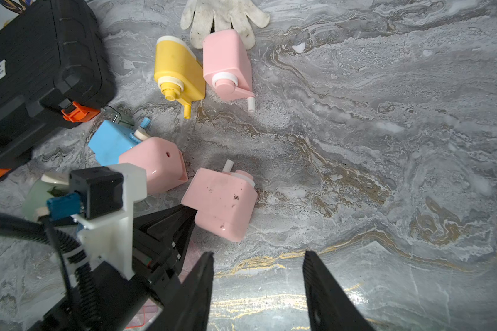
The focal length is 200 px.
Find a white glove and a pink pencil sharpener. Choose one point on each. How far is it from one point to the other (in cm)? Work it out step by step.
White glove: pixel (219, 0), depth ≈ 36.0 cm
Pink pencil sharpener: pixel (220, 194), depth ≈ 24.5 cm
Gap across the image ≈ 30.8 cm
Depth gap = 36.0 − 24.5 = 11.5 cm
Total distance = √(gap across the image² + depth gap²) = √(30.8² + 11.5²) = 32.9 cm
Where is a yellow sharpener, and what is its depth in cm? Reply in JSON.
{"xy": [181, 83], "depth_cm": 29.5}
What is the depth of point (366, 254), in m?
0.243
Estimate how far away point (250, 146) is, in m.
0.315
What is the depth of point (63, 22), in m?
0.385
